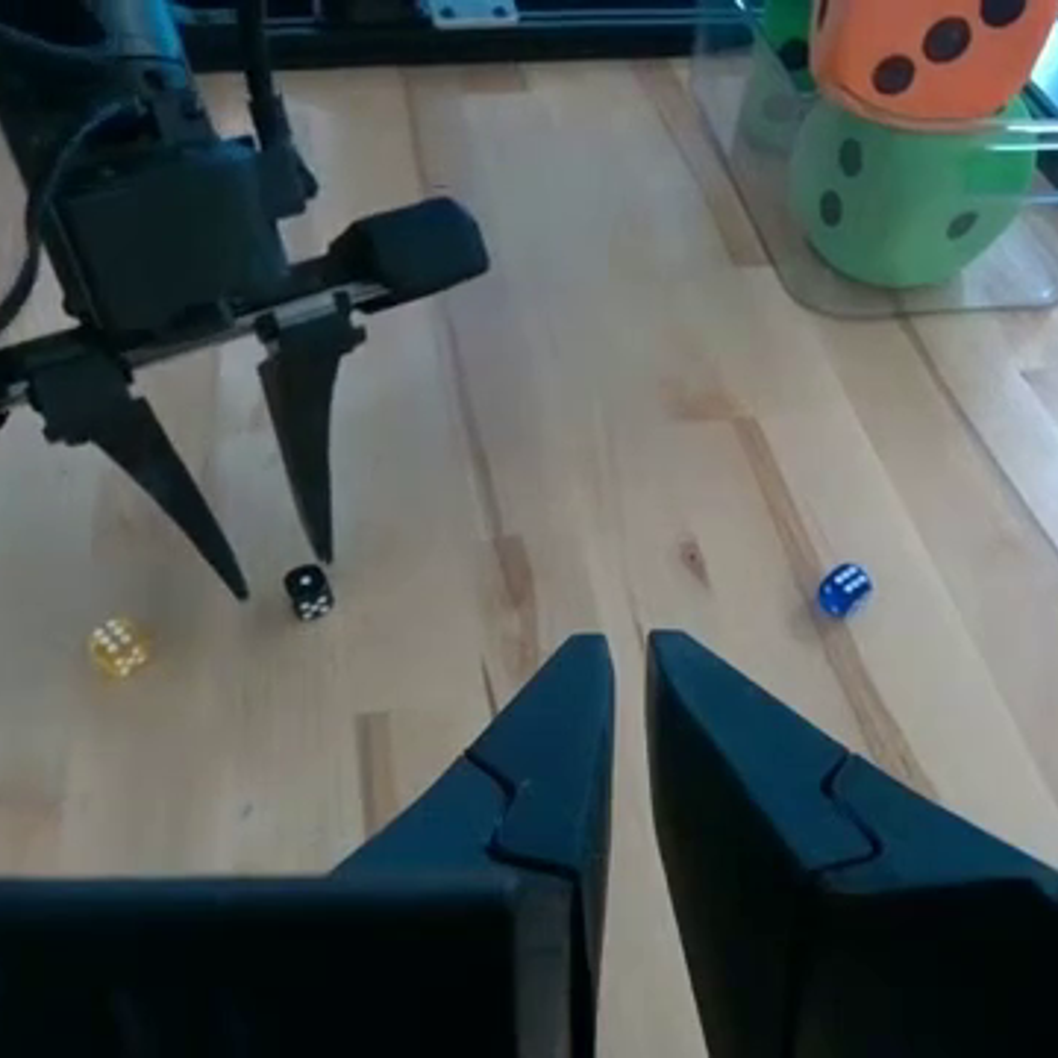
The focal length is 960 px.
Q1. Suppose the picture is mirrored top-to-bottom. Is the small die near <310, 592> then to the right or left of the tiny yellow die near <121, 648>?
A1. right

Q2. Counting objects from the left edge of the photo, would the small die near <310, 592> be counted before the orange die near <924, 60>?
A2. yes

Q3. If I put my fingers on the right side of the green die near <903, 195>, from the camera's view, are they between the green die near <903, 195> and the tiny yellow die near <121, 648>?
A3. no

Q4. If this image were a map with north pointing down, which of the orange die near <924, 60> or the tiny yellow die near <121, 648> would lie further north?
A4. the tiny yellow die

